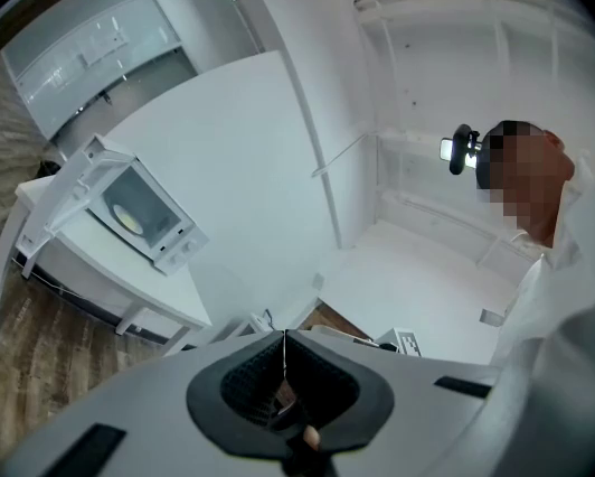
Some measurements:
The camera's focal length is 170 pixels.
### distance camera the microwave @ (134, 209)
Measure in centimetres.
61.4 centimetres

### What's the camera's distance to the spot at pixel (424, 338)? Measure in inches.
59.1 inches

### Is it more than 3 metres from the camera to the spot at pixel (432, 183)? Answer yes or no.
No

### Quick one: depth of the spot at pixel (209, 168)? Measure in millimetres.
917 millimetres

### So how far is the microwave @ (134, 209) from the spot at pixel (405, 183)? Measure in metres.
2.850 metres

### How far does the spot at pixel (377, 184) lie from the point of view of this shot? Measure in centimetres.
224.6 centimetres

